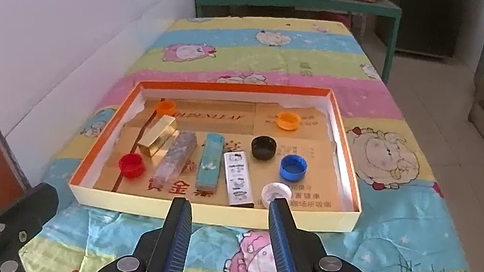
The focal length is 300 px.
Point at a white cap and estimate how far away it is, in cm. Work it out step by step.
Location: (275, 188)
Edges: (261, 197), (290, 189)
Apparent size = √((290 − 261)² + (197 − 189)²) = 30 px
Actual size ≈ 3.2 cm
Depth = focal length × actual size / apparent size = 300 × 3.2 / 30 = 32.0 cm
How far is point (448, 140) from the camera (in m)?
1.17
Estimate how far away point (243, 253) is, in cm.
26.3
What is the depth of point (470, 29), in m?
1.68
